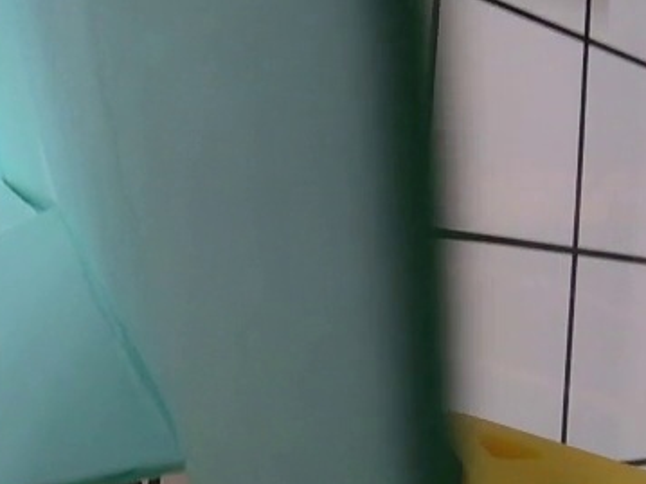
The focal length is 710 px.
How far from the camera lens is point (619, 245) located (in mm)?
360

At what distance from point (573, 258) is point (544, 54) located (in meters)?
0.093

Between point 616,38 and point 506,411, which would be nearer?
point 506,411

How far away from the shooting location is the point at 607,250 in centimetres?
35.2

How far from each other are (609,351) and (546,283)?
0.059 meters

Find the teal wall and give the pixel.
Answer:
(242, 206)

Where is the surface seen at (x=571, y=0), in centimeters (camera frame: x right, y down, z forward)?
(11.5, -11.2, 33.3)

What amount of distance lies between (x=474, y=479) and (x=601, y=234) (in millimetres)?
299

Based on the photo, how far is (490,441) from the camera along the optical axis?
0.084 m

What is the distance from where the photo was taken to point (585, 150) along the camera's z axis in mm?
341

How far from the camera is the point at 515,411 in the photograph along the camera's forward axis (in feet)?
1.028

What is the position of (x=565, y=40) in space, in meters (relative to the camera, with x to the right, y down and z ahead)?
(0.111, -0.093, 0.330)

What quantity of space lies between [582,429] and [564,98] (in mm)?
152

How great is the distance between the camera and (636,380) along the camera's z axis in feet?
1.214

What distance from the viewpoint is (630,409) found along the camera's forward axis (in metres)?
0.367

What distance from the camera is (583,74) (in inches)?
13.35
